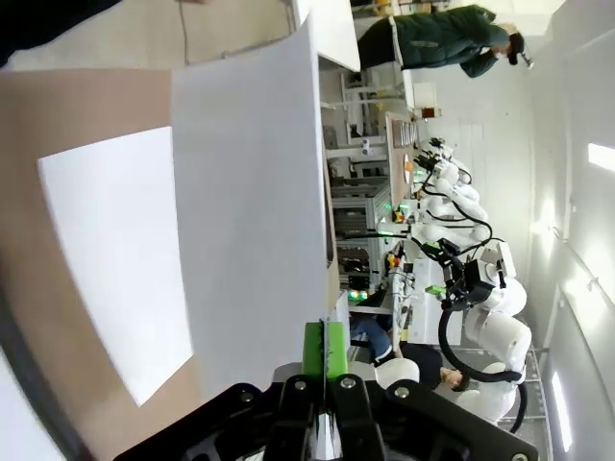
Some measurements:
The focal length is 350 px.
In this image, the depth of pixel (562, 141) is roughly 3.24 m.
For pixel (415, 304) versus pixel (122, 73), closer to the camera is pixel (122, 73).
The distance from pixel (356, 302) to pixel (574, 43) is 3.47 m.
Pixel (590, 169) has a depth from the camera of 2.59 m.
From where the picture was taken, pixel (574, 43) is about 2.37 m away.
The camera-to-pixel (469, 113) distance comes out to 4.61 m.
